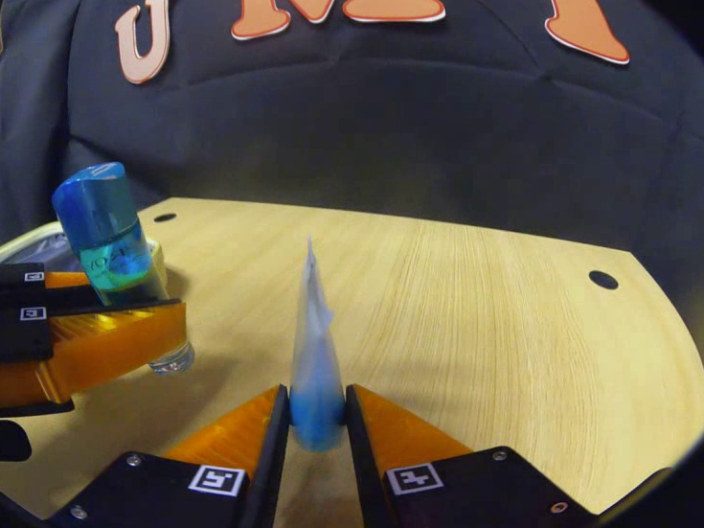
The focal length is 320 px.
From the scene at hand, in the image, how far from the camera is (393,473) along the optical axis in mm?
69

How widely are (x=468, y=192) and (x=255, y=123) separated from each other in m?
0.398

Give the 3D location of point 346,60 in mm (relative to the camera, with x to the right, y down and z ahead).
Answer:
(2, -344, 373)

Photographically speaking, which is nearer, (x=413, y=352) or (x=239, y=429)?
(x=239, y=429)

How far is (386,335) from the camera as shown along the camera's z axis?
0.978 feet

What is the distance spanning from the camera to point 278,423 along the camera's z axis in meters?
0.106

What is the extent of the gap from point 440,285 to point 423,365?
141mm

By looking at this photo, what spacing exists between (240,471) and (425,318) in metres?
0.277

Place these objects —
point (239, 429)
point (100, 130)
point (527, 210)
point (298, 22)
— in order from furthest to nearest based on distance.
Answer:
point (100, 130) > point (527, 210) > point (298, 22) > point (239, 429)

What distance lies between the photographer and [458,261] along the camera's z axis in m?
0.424

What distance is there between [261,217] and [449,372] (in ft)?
1.487

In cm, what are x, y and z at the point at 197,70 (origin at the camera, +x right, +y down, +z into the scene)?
(-28.2, -42.2, 42.9)

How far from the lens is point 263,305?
0.339 metres

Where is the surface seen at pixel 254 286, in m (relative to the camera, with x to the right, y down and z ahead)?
(-0.121, 0.032, 0.371)

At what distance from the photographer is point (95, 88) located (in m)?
0.487

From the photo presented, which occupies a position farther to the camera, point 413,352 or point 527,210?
point 527,210

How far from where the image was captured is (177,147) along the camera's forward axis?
1.854 ft

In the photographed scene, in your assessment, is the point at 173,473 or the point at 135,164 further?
the point at 135,164

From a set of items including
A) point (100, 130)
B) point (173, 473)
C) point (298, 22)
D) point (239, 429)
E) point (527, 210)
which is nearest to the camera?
point (173, 473)

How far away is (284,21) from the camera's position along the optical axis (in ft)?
1.110

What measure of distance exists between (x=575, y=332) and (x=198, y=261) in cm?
51.6

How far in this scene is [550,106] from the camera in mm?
327

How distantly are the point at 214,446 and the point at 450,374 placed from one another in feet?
0.720
